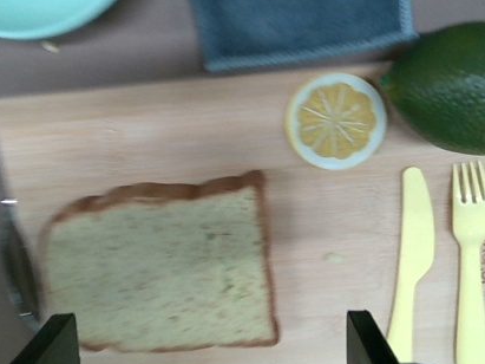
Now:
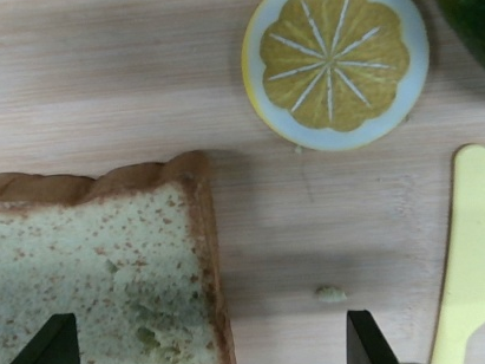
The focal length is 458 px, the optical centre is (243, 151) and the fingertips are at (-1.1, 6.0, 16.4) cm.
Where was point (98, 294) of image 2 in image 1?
[199, 254]
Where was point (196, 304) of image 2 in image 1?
[257, 259]
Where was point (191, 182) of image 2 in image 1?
[260, 186]
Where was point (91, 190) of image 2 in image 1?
[202, 191]
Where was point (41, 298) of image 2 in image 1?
[165, 256]
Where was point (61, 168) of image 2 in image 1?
[177, 179]
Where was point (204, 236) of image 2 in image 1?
[265, 217]
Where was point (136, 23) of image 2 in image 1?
[229, 99]
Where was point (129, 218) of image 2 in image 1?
[222, 206]
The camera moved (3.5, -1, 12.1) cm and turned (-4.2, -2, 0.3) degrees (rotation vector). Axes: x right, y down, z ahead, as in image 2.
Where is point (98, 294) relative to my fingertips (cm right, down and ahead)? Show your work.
Match in image 1: (199, 254)
Lens distortion: small
With the camera's turn undone = (199, 254) rotated by (4.2, 2, -0.3) degrees = (216, 219)
Disparity in x = 216 - 98 = 118 px
Pixels from centre = 216 - 243 = -27 px
Depth = (focal length · move right - pixels from centre · move ahead) / disparity = (458 · 3.5 - (-27) · 12.1) / 118 = (1603 - (-326.7)) / 118 = 1929.7 / 118 = 16.4 cm
Right of the camera = (x - centre x) · depth / focal length = (98 - 243) · 16.4 / 458 = -5.2 cm
Down from the camera = (y - centre y) · depth / focal length = (294 - 151) · 16.4 / 458 = 5.1 cm
From the fingertips = (right, down, depth) - fingertips = (-5.2, 5.1, 16.4) - (-1.1, 6.0, 16.4) = (-4.1, -0.9, 0.0) cm
Is that point where the fingertips would close? maybe
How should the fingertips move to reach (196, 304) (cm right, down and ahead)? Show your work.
Match in image 1: (257, 259)
Lens distortion: small
With the camera's turn undone = (257, 259) rotated by (4.2, 2, -0.3) degrees = (273, 224)
Disparity in y = 224 - 304 = -80 px
Pixels from centre = 224 - 151 = 73 px
Depth = (focal length · move down - pixels from centre · move ahead) / disparity = (458 · (-1) - 73 · 12.1) / (-80) = (-458 - 883.3) / (-80) = -1341.3 / (-80) = 16.8 cm
Right of the camera = (x - centre x) · depth / focal length = (196 - 243) · 16.8 / 458 = -1.7 cm
Down from the camera = (y - centre y) · depth / focal length = (304 - 151) · 16.8 / 458 = 5.6 cm
From the fingertips = (right, down, depth) - fingertips = (-1.7, 5.6, 16.8) - (-1.1, 6.0, 16.4) = (-0.6, -0.4, 0.4) cm
Is that point where the fingertips would close? yes
